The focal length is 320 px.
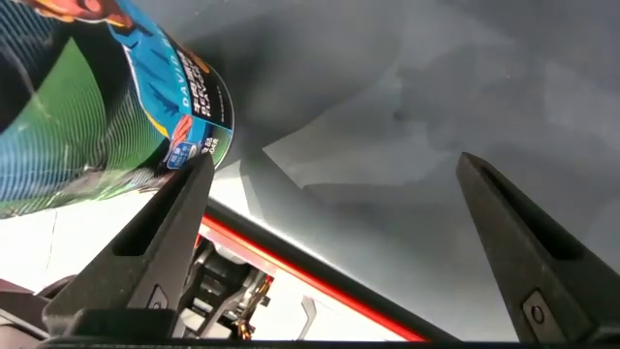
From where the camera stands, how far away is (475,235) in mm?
141

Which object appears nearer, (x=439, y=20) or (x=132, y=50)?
(x=132, y=50)

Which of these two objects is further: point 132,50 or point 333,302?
point 333,302

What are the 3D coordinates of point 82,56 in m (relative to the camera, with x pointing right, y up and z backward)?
(-0.047, 0.025, -0.066)

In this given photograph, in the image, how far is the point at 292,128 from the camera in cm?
14.5

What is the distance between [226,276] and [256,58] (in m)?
0.797

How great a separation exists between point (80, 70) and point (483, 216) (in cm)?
11.7

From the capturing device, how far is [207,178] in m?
0.119

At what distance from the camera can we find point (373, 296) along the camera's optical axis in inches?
5.66

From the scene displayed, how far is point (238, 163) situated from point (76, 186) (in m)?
0.075

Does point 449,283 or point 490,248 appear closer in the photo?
point 490,248

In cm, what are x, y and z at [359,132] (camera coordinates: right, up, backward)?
(2.3, 1.9, -14.3)

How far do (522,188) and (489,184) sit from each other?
0.181ft

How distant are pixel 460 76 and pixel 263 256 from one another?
12.0 cm

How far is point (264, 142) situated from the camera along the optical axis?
0.145 meters

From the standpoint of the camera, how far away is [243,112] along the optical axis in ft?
0.479

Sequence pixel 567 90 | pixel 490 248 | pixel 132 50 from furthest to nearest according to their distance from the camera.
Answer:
1. pixel 567 90
2. pixel 490 248
3. pixel 132 50

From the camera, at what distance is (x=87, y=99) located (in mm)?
68

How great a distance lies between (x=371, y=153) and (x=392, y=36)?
0.176ft

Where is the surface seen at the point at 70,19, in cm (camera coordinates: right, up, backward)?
(-4.8, 3.1, -6.4)

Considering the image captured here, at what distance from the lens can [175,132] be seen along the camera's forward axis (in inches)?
3.96

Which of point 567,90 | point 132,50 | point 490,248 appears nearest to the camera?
point 132,50

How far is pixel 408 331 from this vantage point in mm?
147
